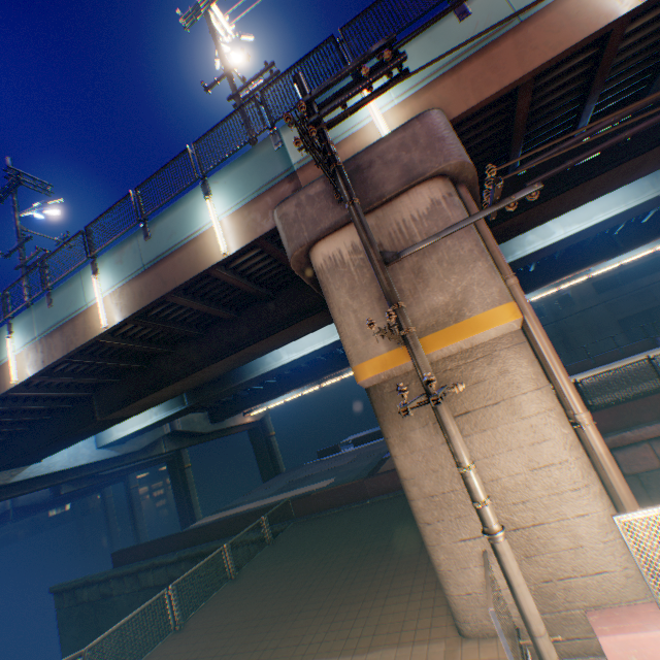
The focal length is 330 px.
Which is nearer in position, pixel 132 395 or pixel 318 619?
pixel 318 619

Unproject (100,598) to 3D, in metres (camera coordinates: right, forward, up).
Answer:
(-14.47, 20.81, -16.94)

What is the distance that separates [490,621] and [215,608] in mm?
8565

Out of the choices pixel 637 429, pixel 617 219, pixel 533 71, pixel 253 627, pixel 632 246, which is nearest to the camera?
pixel 533 71

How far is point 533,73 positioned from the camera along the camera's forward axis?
6773mm

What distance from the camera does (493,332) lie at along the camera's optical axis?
5.80m

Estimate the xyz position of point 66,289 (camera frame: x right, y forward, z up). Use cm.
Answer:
(-929, 1164, 144)

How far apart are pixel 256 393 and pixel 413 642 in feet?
89.3

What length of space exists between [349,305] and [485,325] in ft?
8.50

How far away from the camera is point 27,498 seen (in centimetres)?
4922

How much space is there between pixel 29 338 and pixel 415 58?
50.3 ft

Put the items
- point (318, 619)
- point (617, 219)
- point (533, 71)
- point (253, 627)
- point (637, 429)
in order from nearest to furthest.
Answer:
1. point (533, 71)
2. point (318, 619)
3. point (253, 627)
4. point (637, 429)
5. point (617, 219)

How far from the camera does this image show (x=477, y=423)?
5773 mm

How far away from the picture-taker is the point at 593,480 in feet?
17.0

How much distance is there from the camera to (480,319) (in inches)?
231

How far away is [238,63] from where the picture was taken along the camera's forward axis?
10.3 meters

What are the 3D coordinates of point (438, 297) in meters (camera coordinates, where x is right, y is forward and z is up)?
(2.04, 6.18, 0.61)

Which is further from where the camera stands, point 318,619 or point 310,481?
point 310,481

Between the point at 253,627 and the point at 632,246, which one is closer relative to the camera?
the point at 253,627

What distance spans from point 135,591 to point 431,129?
90.0 ft

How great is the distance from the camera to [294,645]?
275 inches

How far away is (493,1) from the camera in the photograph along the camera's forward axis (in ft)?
23.2

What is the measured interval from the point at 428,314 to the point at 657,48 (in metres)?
8.48
